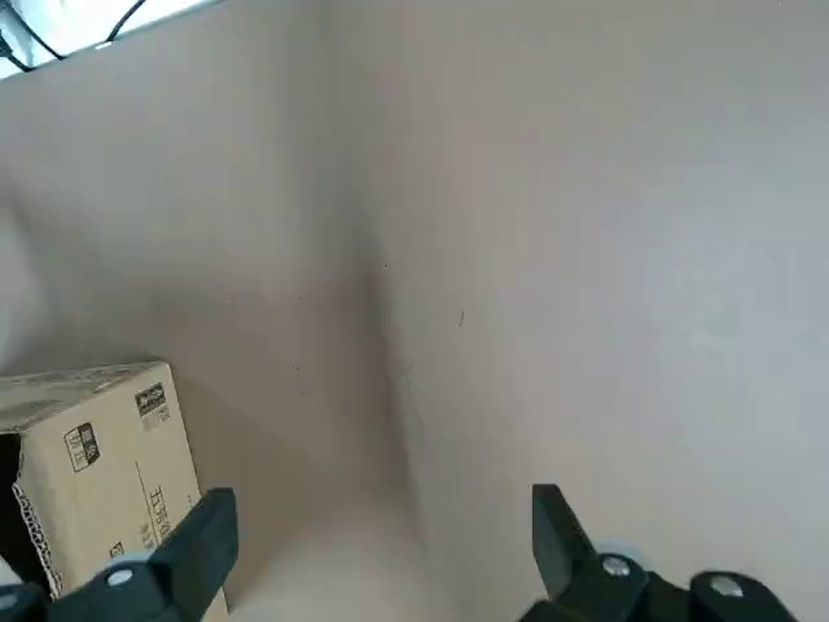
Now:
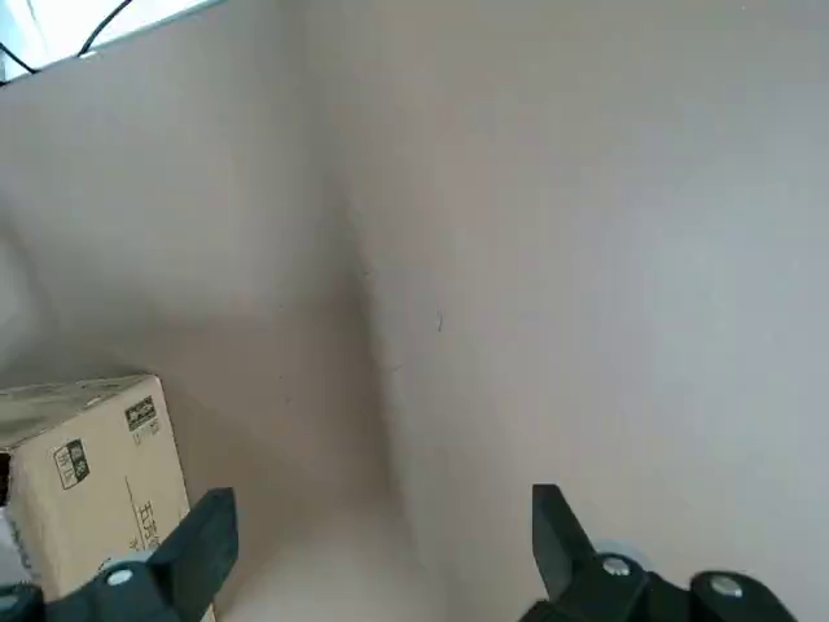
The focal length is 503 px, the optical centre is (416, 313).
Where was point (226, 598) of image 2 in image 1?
[235, 590]
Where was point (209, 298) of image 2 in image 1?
[224, 287]
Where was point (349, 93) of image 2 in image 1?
[372, 85]
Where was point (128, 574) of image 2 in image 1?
on the gripper
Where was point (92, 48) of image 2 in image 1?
[118, 36]
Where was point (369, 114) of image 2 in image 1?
[392, 106]
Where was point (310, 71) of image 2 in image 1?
[334, 62]
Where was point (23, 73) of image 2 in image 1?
[51, 59]
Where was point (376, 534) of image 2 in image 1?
[383, 530]
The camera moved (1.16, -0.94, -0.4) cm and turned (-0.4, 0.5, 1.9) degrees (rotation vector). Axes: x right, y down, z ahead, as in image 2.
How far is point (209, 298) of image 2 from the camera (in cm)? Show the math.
Match in image 1: (224, 287)
Lens distortion: small
Corrected for the turn = (224, 287) rotated by (0.4, -0.5, -1.9) degrees = (218, 290)
Shift in x = 218 - 209 = 9 px, too small to triangulate
Depth by eye: about 55.8 cm
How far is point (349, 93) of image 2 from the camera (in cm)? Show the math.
Match in image 1: (372, 85)
Lens distortion: small
Corrected for the turn = (372, 85) rotated by (0.4, -0.5, -1.9) degrees = (360, 82)
Shift in x = 360 - 349 = 11 px
Pixels from centre = 360 - 416 = -56 px
Depth = (focal length * move right - pixels from centre * move ahead) / shift = (503 * 1.16 - (-56) * (-0.4)) / 11 = (583.48 - 22.4) / 11 = 561.08 / 11 = 51.0 cm
